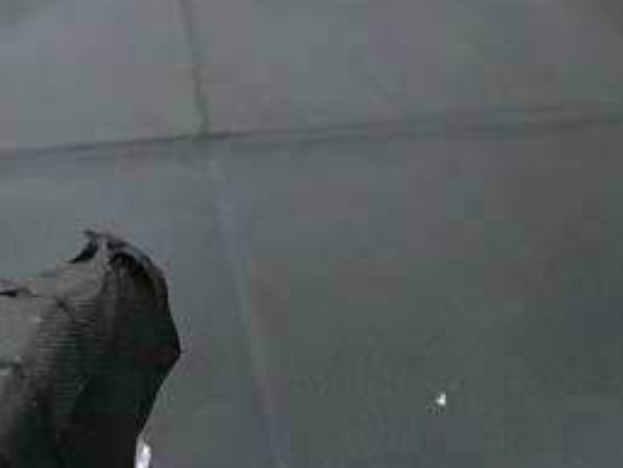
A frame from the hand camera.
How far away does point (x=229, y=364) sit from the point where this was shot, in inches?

8.1 inches

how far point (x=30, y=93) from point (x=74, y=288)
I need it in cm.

21.3 centimetres

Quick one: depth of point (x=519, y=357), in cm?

20.6 centimetres

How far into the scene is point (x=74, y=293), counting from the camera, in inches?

3.4 inches

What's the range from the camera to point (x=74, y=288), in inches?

3.4 inches

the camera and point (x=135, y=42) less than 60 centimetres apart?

Yes

